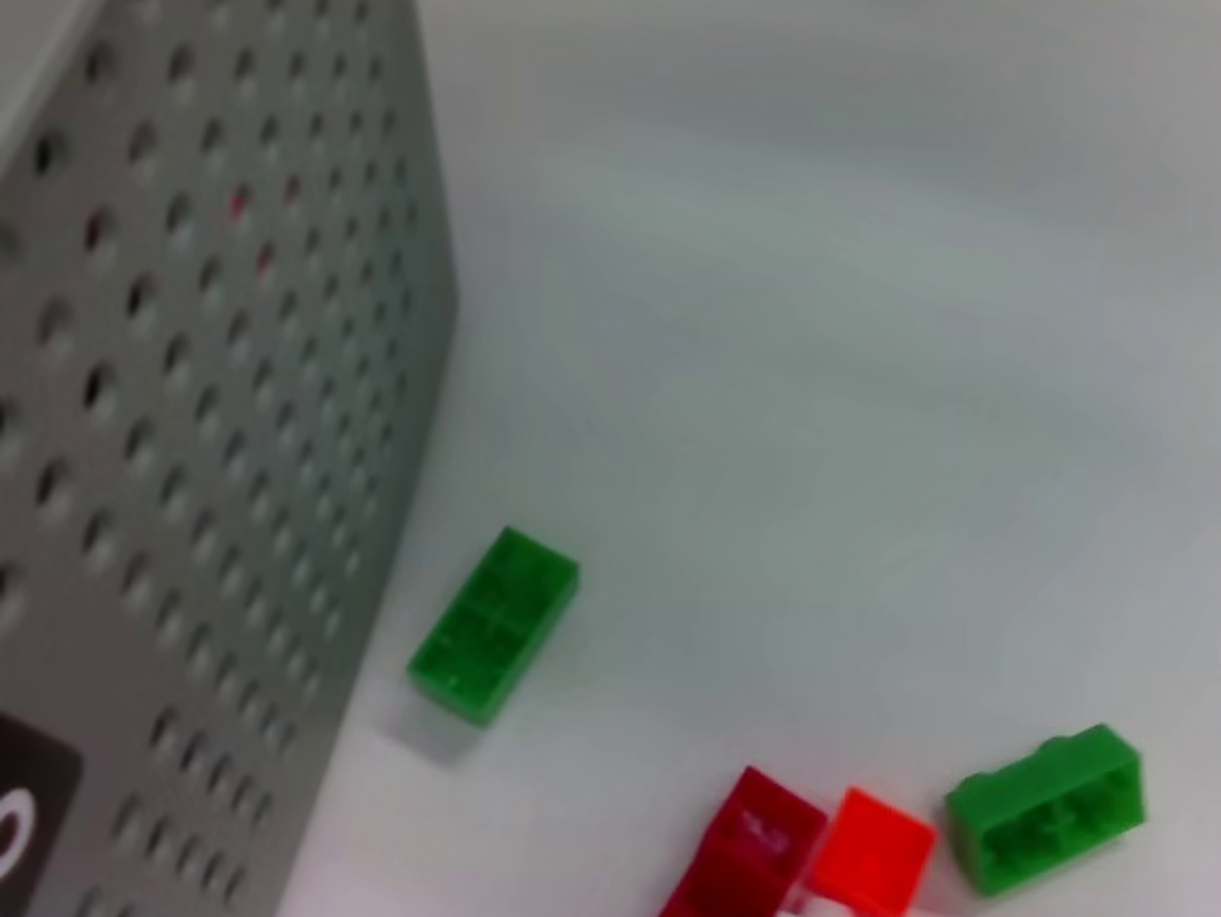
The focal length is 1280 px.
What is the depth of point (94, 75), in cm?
10.8
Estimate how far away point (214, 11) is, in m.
0.13
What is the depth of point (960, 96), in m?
0.30
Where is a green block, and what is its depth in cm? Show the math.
Location: (491, 620)
Opposite edges: (441, 705), (547, 546)
Size in pixels = sqrt((547 - 441)^2 + (705 - 546)^2) = 191 px
Real size: about 3.3 cm
Depth = focal length * real size / size in pixels = 1280 * 3.3 / 191 = 22.1 cm
